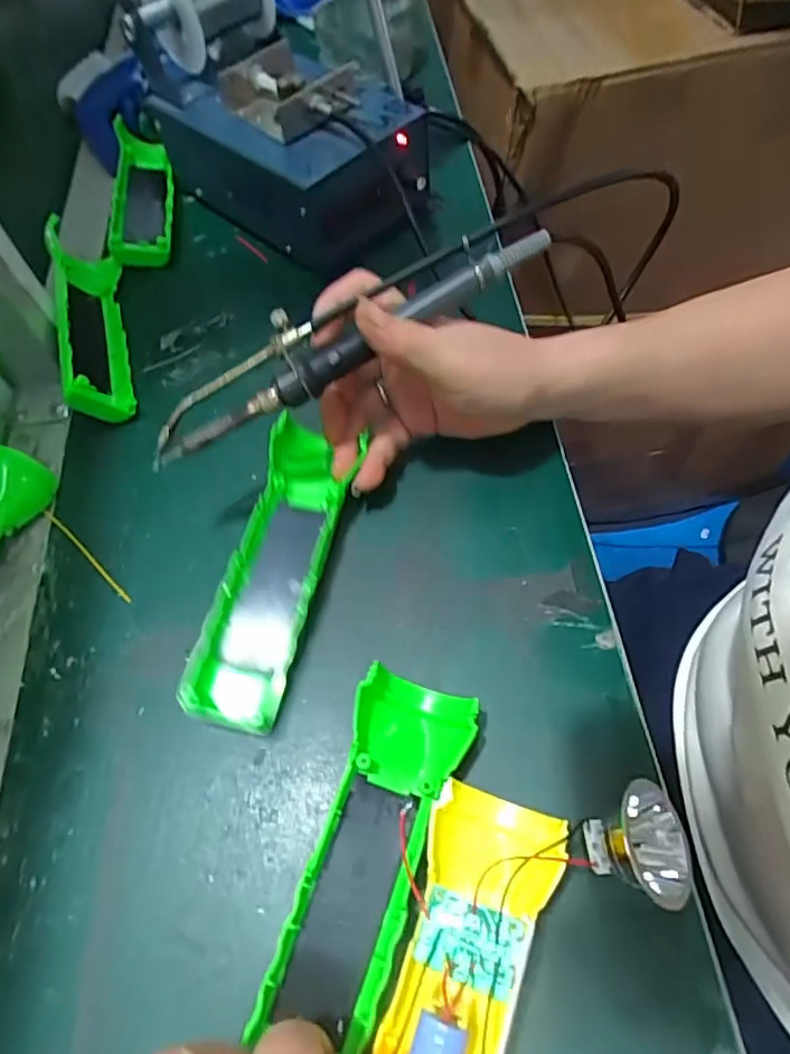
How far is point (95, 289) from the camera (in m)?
0.400
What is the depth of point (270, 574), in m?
0.308
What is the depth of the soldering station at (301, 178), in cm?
46.4
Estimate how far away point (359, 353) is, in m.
0.284
